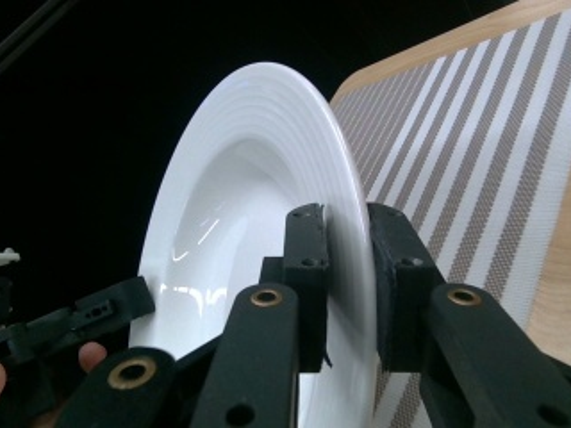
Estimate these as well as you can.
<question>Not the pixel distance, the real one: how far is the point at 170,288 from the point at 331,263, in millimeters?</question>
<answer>They're about 166 mm apart.</answer>
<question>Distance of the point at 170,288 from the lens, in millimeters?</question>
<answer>Close to 238 mm.</answer>
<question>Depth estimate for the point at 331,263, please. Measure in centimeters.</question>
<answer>That's 9.5 cm.</answer>
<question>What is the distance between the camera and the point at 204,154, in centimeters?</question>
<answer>I'd say 21.5 cm.</answer>
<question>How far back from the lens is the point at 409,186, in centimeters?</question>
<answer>Somewhere near 29.3 cm.</answer>
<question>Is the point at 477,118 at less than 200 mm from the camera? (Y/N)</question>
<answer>N</answer>
